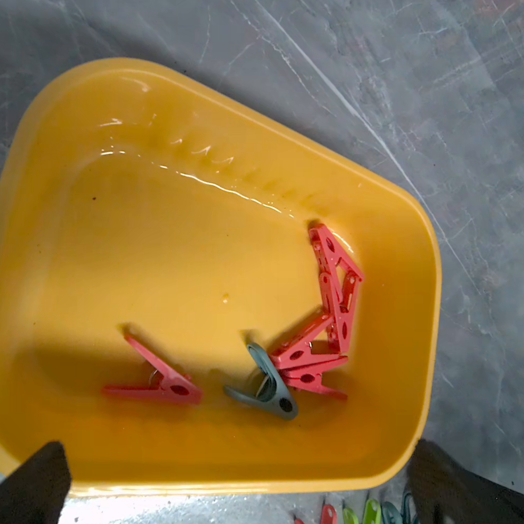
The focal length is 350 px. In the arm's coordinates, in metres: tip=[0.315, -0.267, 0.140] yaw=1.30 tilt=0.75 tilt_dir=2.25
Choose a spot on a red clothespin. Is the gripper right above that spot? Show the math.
Red clothespin: at (173, 387)
Where the gripper would land: (143, 378)
Gap right in the image ≈ 0.016 m
Gap up in the image ≈ -0.006 m
Image right, in the arm's axes = (cos(yaw), sin(yaw)) = (cos(1.30), sin(1.30)) = (0.267, 0.964)
Image up, in the arm's axes = (-sin(yaw), cos(yaw)) = (-0.964, 0.267)
Move = gap right · image right + gap up · image up = 0.016 · (0.267, 0.964) + (-0.006) · (-0.964, 0.267) = (0.010, 0.014) m
Target = tip + move = (0.315, -0.267) + (0.010, 0.014) = (0.325, -0.253) m
Length of the move = √(0.010² + 0.014²) = 0.017 m
Lined up (within 0.02 m)? 0.017 < 0.02, so yes
